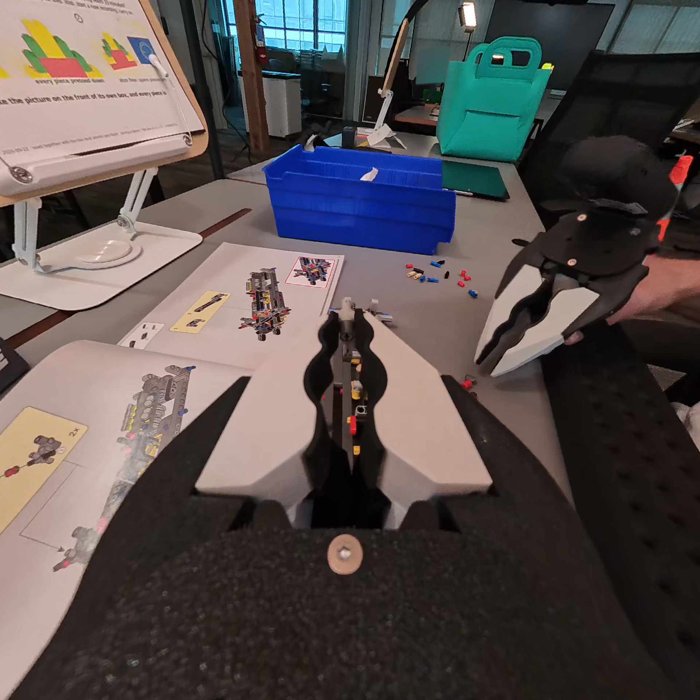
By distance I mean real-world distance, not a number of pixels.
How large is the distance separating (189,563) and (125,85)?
477mm

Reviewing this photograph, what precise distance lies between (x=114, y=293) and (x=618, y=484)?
51.4cm

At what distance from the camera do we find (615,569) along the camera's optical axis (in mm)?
171

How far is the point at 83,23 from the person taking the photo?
0.29 meters

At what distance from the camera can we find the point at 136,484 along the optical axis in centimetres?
6.4

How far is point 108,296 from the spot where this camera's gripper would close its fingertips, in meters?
0.35

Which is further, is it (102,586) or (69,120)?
(69,120)

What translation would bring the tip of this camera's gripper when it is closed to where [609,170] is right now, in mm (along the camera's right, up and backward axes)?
(156, 93, -23)

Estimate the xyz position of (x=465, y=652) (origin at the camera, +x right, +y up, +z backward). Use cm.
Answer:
(1.6, -4.1, -4.0)

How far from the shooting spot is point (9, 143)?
0.24 m

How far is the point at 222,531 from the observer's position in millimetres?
56

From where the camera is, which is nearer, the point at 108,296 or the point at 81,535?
the point at 81,535

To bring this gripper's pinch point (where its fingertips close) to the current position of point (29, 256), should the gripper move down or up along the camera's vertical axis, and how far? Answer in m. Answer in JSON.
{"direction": "up", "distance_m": 0.094}

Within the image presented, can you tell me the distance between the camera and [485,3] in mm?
4870

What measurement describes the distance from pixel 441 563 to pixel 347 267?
0.42 meters

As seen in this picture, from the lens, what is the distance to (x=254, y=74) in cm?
339.6

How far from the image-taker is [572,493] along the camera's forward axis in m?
0.21

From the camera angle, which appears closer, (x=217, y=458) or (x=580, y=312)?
(x=217, y=458)

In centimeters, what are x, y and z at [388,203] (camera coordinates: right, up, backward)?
(5.7, 21.6, -43.3)

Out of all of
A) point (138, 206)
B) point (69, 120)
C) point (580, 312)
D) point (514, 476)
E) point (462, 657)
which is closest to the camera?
point (462, 657)

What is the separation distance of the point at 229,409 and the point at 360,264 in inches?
15.68

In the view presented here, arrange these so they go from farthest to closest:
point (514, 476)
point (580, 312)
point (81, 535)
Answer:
point (580, 312)
point (81, 535)
point (514, 476)

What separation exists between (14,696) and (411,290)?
409 mm

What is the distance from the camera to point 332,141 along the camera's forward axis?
118.1 cm

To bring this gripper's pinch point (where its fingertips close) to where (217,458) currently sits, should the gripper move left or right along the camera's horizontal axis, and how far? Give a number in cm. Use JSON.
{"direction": "left", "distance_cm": 3.1}

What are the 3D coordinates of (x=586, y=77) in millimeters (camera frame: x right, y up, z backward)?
(818, 943, -1014)

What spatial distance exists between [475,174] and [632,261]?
87.4cm
